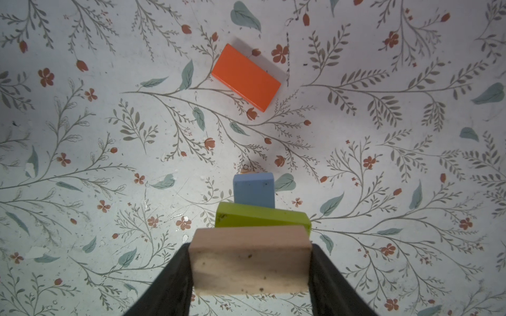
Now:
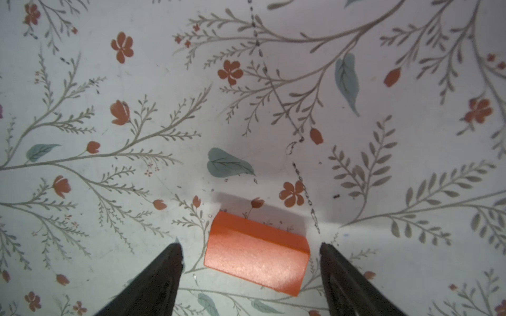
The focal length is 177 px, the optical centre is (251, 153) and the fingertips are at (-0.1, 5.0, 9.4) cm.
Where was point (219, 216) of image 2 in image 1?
[227, 48]
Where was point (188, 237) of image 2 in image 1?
[200, 62]
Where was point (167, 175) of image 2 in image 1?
[199, 8]
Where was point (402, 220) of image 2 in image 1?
[335, 92]
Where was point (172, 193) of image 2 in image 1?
[199, 24]
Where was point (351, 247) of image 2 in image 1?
[302, 101]
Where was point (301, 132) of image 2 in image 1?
[298, 13]
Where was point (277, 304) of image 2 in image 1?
[246, 127]
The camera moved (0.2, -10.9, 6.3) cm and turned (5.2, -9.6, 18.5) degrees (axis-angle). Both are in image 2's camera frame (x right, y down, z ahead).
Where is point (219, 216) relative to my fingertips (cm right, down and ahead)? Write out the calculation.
Same point in image 1: (227, 48)
Lens distortion: small, but non-square pixels can throw off triangulation
Depth ~ 11.3 cm
Right of the camera ~ -2.1 cm
Down from the camera ~ 3.7 cm
From the fingertips = (right, down, depth) - fingertips = (-2.1, 3.7, 11.3) - (-0.1, 5.0, 9.4) = (-2.0, -1.3, 1.9) cm
If I closed now, would that point be between the fingertips? no
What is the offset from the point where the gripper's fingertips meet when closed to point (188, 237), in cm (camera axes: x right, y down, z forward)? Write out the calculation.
Same point in image 1: (200, 62)
Lens distortion: small, but non-square pixels can throw off triangulation
Depth ~ 12.6 cm
Right of the camera ~ -4.5 cm
Down from the camera ~ 5.6 cm
From the fingertips = (right, down, depth) - fingertips = (-4.5, 5.6, 12.6) - (-0.1, 5.0, 9.4) = (-4.4, 0.6, 3.2) cm
If I closed now, would that point be between the fingertips? no
